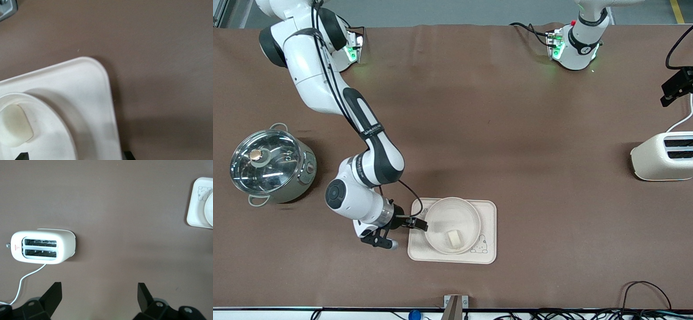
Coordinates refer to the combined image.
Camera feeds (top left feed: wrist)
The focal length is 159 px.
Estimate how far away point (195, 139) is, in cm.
17.1
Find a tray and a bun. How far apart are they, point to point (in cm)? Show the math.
Tray: pixel (89, 92), depth ≈ 21.7 cm
Bun: pixel (14, 125), depth ≈ 24.9 cm
Gap in the image plane ≈ 12.9 cm
Depth gap = 24.9 - 21.7 = 3.2 cm
Total distance = √(gap in the image plane² + depth gap²) = √(12.9² + 3.2²) = 13.3 cm
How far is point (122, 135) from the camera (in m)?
0.207
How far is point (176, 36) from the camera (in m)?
0.170
